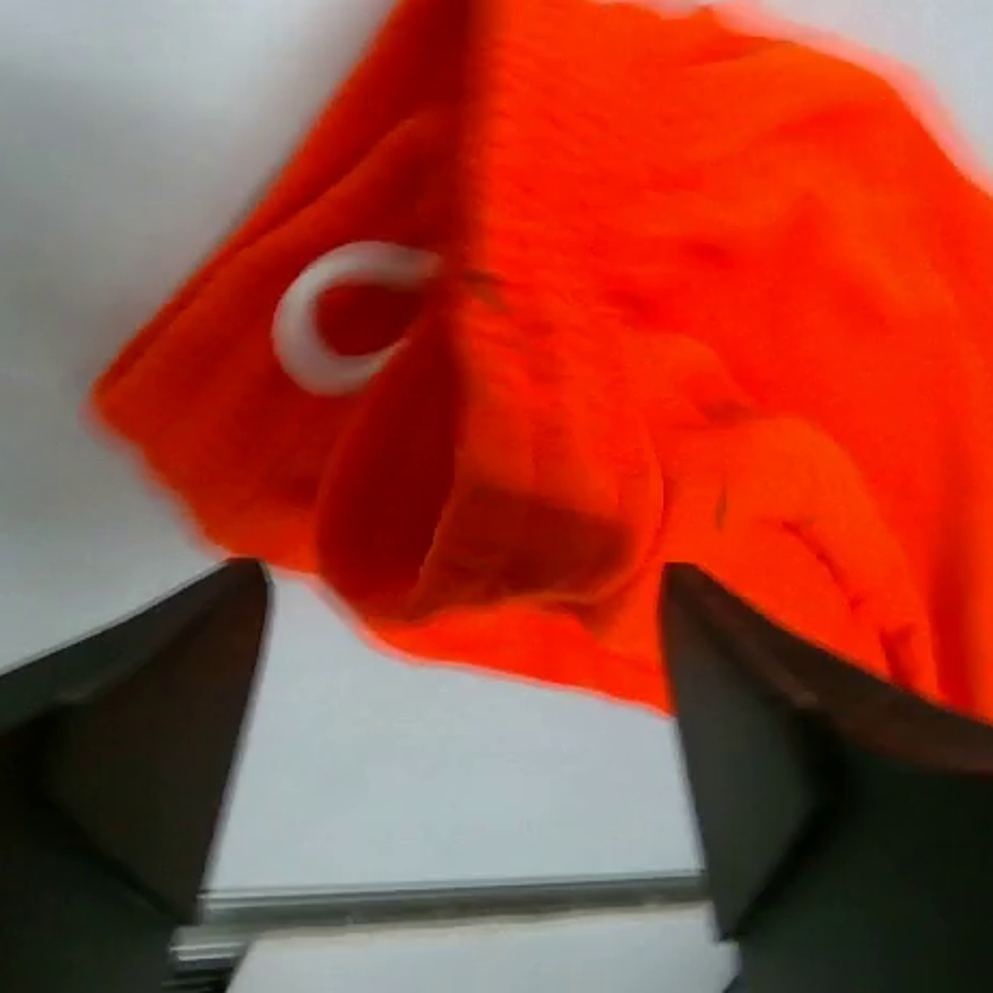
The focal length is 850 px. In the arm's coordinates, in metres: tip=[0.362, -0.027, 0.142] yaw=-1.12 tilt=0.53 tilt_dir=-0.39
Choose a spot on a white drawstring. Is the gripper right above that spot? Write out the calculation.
White drawstring: pixel (326, 373)
Going straight down, the gripper lands at: (334, 384)
Offset right in the picture ≈ -0.001 m
Offset up in the picture ≈ 0.003 m
Picture right, in the arm's axes = (cos(yaw), sin(yaw)) = (cos(-1.12), sin(-1.12)) = (0.436, -0.900)
Picture up, in the arm's axes = (-sin(yaw), cos(yaw)) = (0.900, 0.436)
Move = offset right · picture right + offset up · picture up = -0.001 · (0.436, -0.900) + 0.003 · (0.900, 0.436) = (0.002, 0.002) m
Goal = tip + move = (0.362, -0.027) + (0.002, 0.002) = (0.364, -0.025) m
Length of the move = √(0.002² + 0.002²) = 0.003 m
Lined up (within 0.02 m)? 0.003 < 0.02, so yes
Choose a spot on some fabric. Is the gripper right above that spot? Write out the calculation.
Fabric: pixel (729, 330)
Going straight down, the gripper lands at: (334, 384)
Offset right in the picture ≈ 0.132 m
Offset up in the picture ≈ -0.008 m (measured parallel to the ground, though from here the point appears above the landing spot)
Picture right, in the arm's axes = (cos(yaw), sin(yaw)) = (cos(-1.12), sin(-1.12)) = (0.436, -0.900)
Picture up, in the arm's axes = (-sin(yaw), cos(yaw)) = (0.900, 0.436)
Move = offset right · picture right + offset up · picture up = 0.132 · (0.436, -0.900) + (-0.008) · (0.900, 0.436) = (0.050, -0.122) m
Goal = tip + move = (0.362, -0.027) + (0.050, -0.122) = (0.412, -0.149) m
Length of the move = √(0.050² + (-0.122)²) = 0.132 m
Lined up (within 0.02 m)? 0.132 ≥ 0.02, so no
